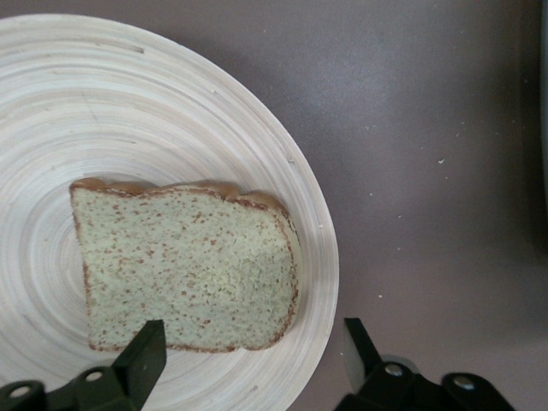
To line the gripper up with the plate at (x=105, y=98), it should move 8.9cm to the left and 11.9cm up.
The in-plane displacement between the gripper axis and the bread at (x=199, y=257) amounts to 3.7cm to the left and 2.2cm up.
Along the tool axis, the bread at (x=199, y=257) sits beyond the tool tip by 4.9cm.
